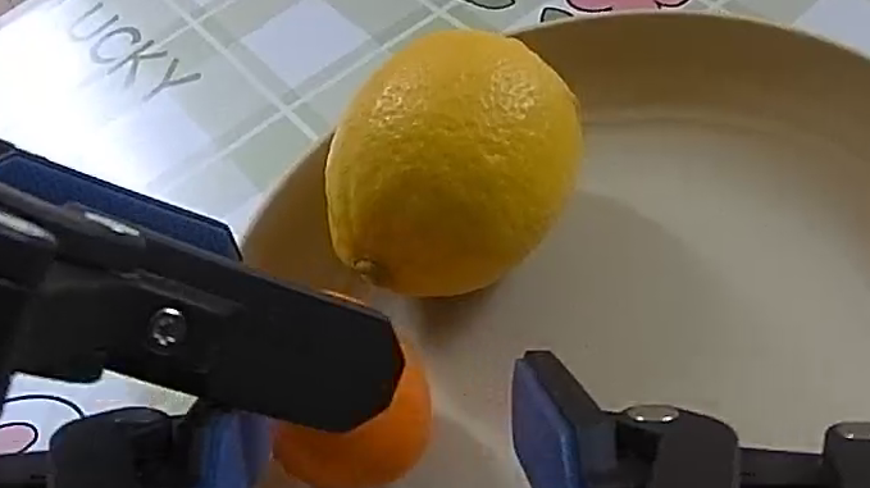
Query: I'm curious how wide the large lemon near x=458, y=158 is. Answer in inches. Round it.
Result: 2 inches
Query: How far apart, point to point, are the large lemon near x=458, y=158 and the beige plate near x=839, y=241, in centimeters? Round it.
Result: 10 centimeters
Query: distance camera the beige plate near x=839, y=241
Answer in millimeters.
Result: 211 millimeters
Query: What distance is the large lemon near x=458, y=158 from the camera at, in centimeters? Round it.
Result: 20 centimeters
